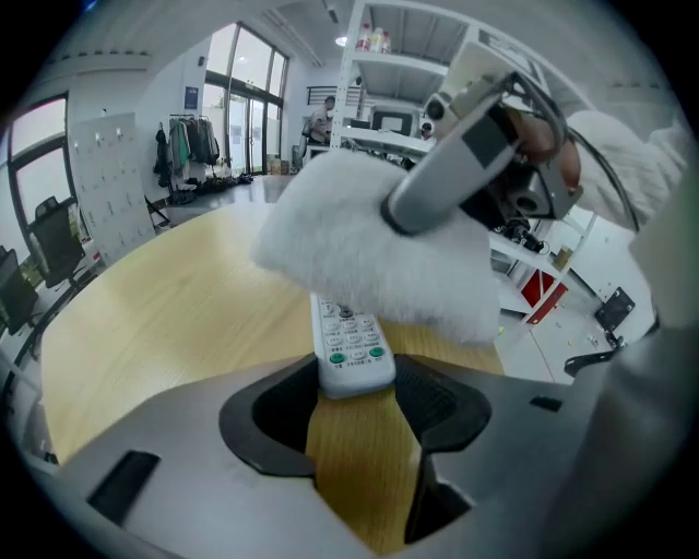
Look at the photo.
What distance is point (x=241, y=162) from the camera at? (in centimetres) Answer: Estimated at 338.2 cm.
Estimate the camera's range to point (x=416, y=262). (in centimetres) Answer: Close to 9.7 cm.
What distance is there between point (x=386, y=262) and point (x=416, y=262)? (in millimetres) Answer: About 20 mm.
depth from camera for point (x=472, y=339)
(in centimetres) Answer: I'd estimate 9.7 cm.
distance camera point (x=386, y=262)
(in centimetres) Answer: Estimated at 9.5 cm.
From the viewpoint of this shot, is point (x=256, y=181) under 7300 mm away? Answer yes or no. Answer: Yes.
